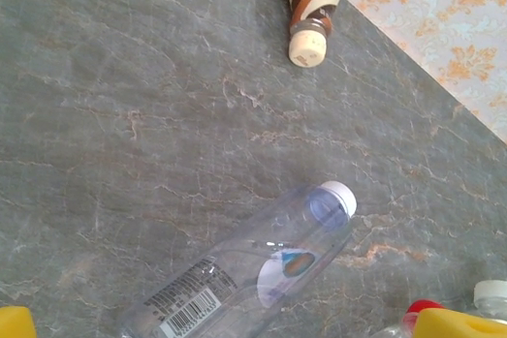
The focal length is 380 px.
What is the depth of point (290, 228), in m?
0.228
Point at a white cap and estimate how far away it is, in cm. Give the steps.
Location: (307, 44)
Edge pixels: (307, 29), (307, 67)
Size in the image = 67 − 29 = 38 px
Physical size ≈ 3.2 cm
Depth = focal length × physical size ÷ size in the image = 380 × 3.2 ÷ 38 = 32.0 cm
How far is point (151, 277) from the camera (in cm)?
23.1
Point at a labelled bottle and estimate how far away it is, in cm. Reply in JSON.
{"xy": [202, 317], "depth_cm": 18.3}
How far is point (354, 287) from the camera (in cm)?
30.5
